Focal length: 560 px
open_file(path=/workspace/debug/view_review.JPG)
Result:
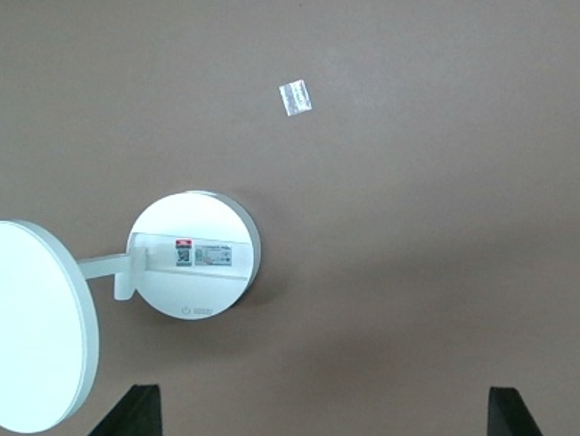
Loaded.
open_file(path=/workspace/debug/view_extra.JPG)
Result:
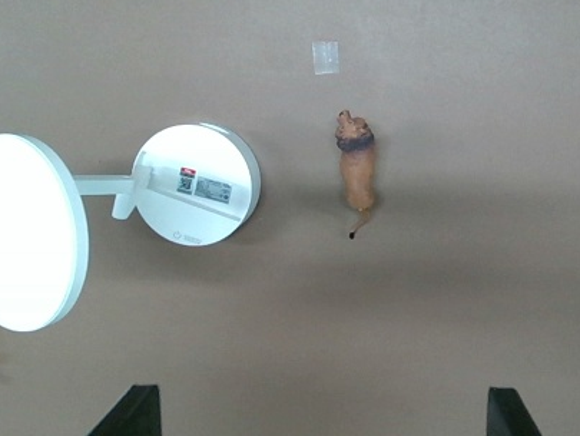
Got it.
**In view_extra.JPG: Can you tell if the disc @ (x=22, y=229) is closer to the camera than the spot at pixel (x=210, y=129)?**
Yes.

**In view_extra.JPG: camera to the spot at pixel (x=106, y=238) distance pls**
Around 61 cm.

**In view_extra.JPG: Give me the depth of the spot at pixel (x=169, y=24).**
Around 55 cm.

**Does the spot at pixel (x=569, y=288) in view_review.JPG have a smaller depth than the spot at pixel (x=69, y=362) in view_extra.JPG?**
Yes.

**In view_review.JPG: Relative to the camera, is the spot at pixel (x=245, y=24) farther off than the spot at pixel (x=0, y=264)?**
Yes.

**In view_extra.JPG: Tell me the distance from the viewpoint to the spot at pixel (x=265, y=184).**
Around 57 cm.

